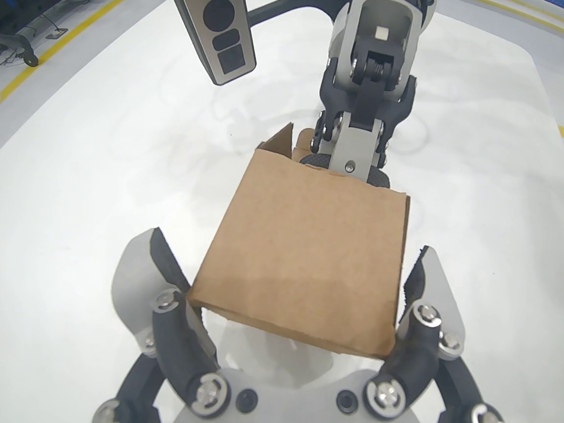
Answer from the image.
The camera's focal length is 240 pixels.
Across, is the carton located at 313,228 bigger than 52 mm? yes
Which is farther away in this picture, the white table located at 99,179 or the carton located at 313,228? white table
